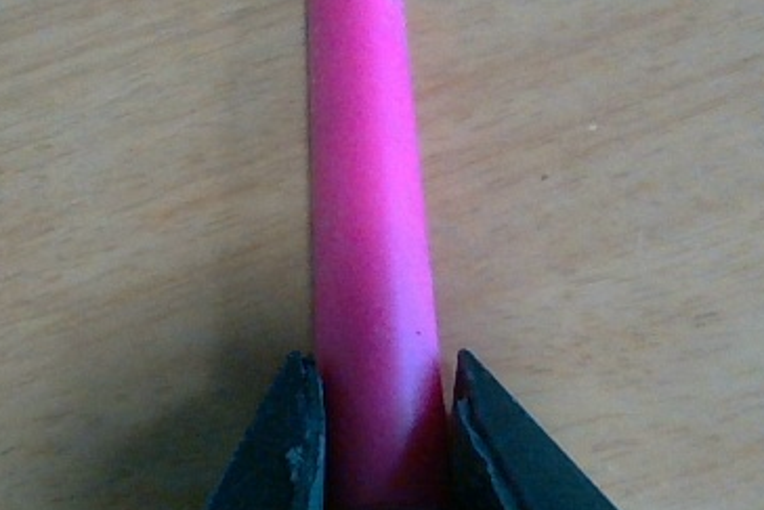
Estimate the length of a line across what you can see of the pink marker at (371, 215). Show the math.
Actual size ≈ 1.4 cm
Edges: (312, 221), (423, 211)
Apparent size = sqrt((423 - 312)^2 + (221 - 211)^2) = 111 px
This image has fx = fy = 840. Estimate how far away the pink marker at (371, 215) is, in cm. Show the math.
Distance = focal length * actual size / apparent size = 840 * 1.4 / 111 = 10.6 cm
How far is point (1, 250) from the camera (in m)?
0.127
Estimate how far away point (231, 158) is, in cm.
13.2
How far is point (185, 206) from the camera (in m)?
0.129
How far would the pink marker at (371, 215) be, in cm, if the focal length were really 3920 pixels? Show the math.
Distance = focal length * actual size / apparent size = 3920 * 1.4 / 111 = 49.4 cm
